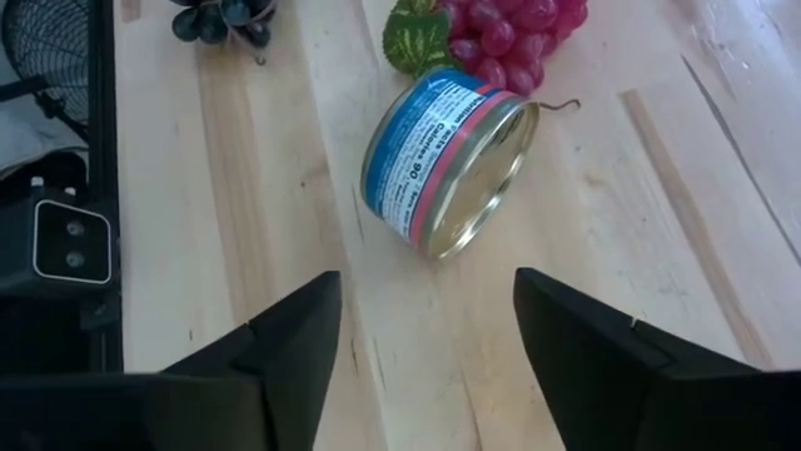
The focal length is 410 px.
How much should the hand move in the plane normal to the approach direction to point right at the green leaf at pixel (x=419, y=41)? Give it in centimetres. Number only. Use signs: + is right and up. (0.1, 7.0)
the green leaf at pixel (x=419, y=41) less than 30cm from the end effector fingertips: yes
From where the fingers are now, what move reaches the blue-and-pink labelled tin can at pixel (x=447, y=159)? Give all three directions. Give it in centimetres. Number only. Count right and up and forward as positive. (0.8, 2.3, 5.7)
